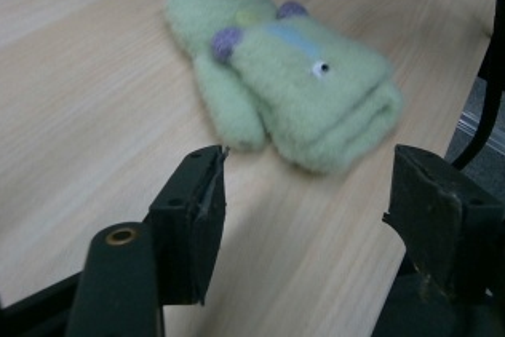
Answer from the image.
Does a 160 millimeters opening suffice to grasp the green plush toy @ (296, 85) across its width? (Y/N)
Y
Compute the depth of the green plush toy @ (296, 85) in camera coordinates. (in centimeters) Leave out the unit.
13.8
